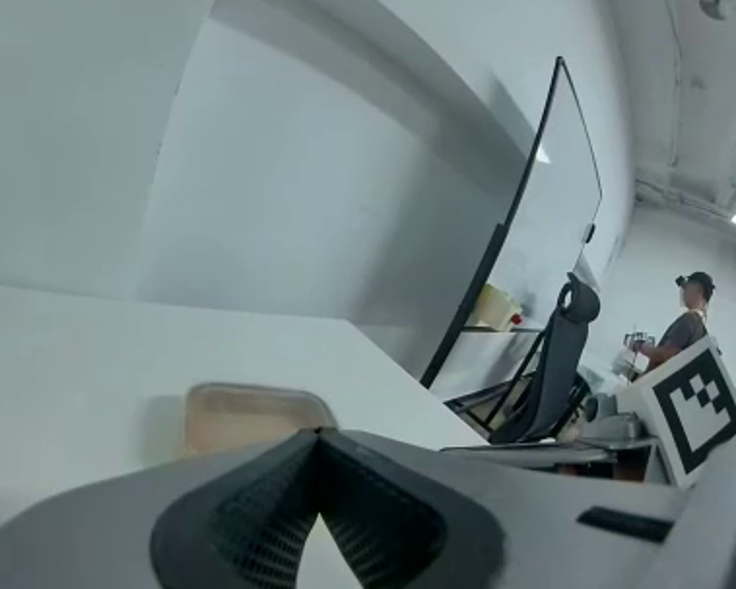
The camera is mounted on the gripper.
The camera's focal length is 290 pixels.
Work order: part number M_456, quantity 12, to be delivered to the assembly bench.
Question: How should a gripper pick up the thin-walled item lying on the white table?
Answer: It should grip the rim or opposite sides gently, so that the thin walls don't get crushed.

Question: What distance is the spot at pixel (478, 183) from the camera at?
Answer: 1179 mm

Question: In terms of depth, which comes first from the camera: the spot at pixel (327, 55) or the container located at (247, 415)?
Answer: The container located at (247, 415)

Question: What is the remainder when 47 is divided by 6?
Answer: The remainder is 5.

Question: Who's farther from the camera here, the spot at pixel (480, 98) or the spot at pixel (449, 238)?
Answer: The spot at pixel (449, 238)

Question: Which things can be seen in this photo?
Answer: There is a shallow plastic container on a white table, a black gripper, an office chair, a large framed white panel, a black-and-white marker and a person in a cap.

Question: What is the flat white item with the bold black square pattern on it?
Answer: It is a printed fiducial marker, the kind that cameras use for tracking.

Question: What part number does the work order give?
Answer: The work order gives part number M_456.

